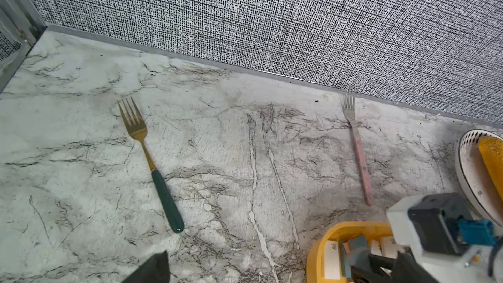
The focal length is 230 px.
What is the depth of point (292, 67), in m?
0.455
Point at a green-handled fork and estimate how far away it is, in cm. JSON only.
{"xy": [133, 118], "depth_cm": 32.6}
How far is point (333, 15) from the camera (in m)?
0.375
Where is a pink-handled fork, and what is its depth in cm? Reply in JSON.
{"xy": [348, 100], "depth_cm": 45.4}
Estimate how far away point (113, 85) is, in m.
0.344
